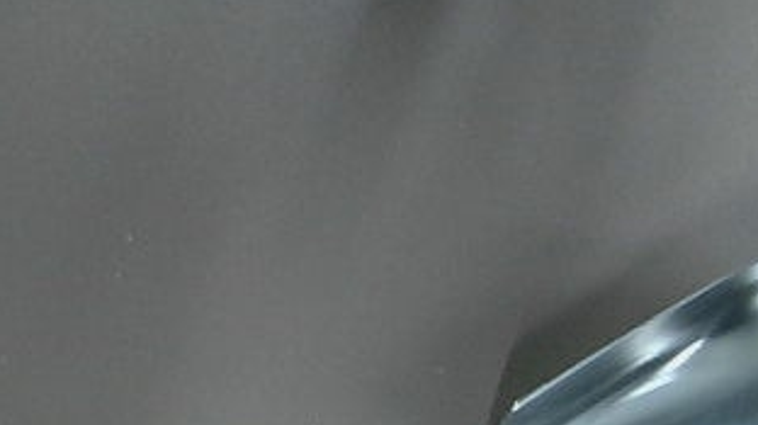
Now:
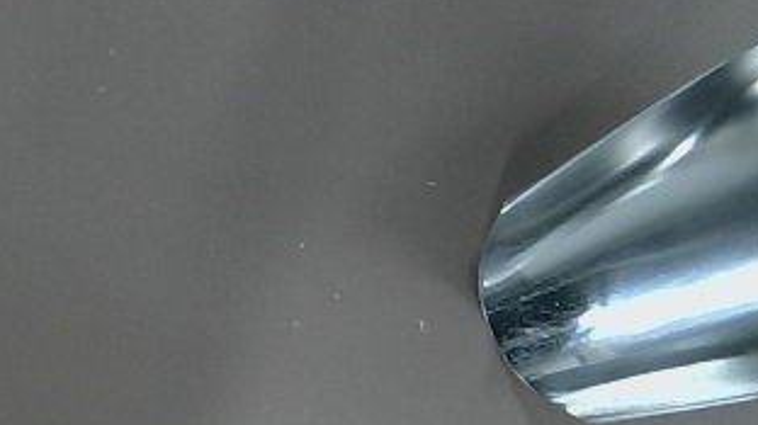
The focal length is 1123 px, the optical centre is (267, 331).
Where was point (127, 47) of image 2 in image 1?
[144, 232]
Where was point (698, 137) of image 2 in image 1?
[697, 337]
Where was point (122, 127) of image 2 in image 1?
[139, 311]
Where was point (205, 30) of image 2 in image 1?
[221, 217]
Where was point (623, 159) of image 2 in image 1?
[626, 356]
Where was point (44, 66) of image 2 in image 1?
[62, 250]
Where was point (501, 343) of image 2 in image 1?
out of view
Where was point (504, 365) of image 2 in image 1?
out of view
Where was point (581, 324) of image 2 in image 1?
out of view
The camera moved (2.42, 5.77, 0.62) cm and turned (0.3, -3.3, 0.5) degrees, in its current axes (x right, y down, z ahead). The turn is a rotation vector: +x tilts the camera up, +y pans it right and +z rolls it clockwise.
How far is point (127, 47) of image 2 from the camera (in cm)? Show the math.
Match in image 1: (144, 232)
Lens distortion: small
Corrected for the turn = (144, 232) rotated by (-0.3, 3.3, -0.5) degrees = (208, 239)
Parallax in y = 239 - 47 = 192 px
Pixels from centre = 239 - 331 = -92 px
Depth = (focal length · move down - pixels from centre · move ahead) / parallax = (1123 · 5.77 - (-92) · 0.62) / 192 = (6479.71 - (-57.04)) / 192 = 6536.75 / 192 = 34.0 cm
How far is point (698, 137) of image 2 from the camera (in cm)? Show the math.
Match in image 1: (697, 337)
Lens distortion: small
Corrected for the turn = (697, 337) rotated by (-0.3, 3.3, -0.5) degrees = (773, 339)
Parallax in y = 339 - 137 = 202 px
Pixels from centre = 339 - 331 = 8 px
Depth = (focal length · move down - pixels from centre · move ahead) / parallax = (1123 · 5.77 - 8 · 0.62) / 202 = (6479.71 - 4.96) / 202 = 6474.75 / 202 = 32.1 cm
